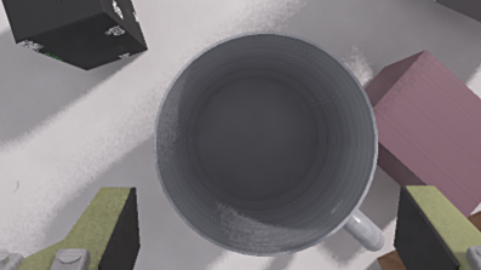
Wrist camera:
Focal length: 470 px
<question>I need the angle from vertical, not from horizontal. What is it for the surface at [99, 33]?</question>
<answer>0 deg</answer>
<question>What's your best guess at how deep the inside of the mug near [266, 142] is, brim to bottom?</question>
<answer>101 mm</answer>
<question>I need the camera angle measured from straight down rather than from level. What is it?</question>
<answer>1 deg</answer>
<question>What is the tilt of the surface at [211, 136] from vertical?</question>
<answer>90 deg</answer>
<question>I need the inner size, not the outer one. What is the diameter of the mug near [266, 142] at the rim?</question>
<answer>77 mm</answer>
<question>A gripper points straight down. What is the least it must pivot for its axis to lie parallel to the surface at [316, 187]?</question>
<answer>5 deg</answer>
